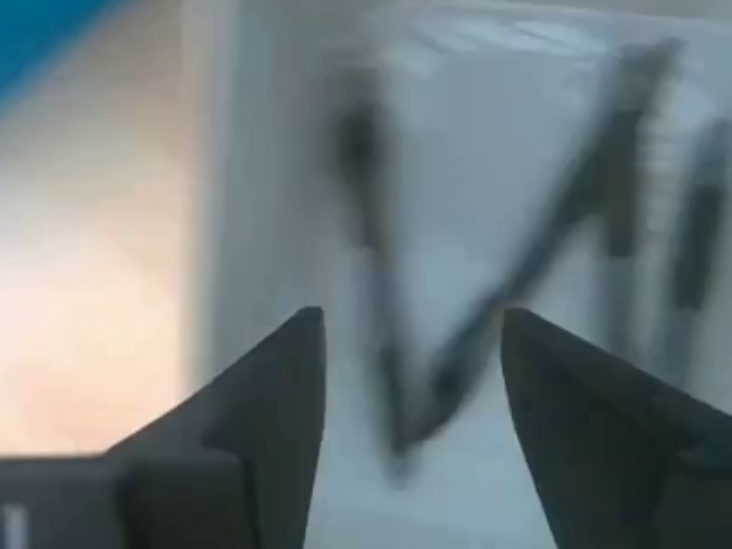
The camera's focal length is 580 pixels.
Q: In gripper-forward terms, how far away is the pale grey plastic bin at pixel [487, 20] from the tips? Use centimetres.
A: Something like 8.9 cm.
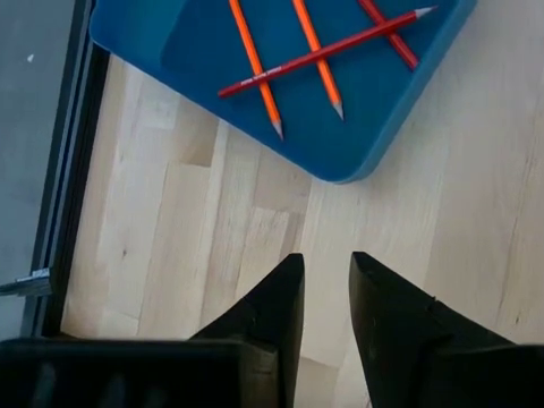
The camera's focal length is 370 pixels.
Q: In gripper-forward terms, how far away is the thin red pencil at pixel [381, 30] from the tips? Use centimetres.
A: Something like 19.4 cm.
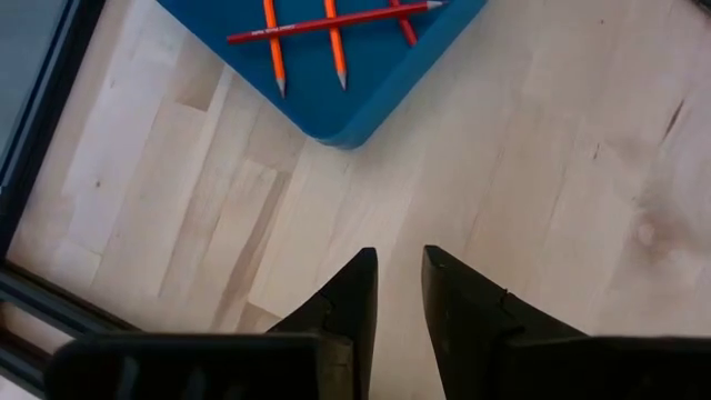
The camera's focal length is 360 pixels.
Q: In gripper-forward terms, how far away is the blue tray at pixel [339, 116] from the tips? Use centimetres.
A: Something like 19.2 cm.
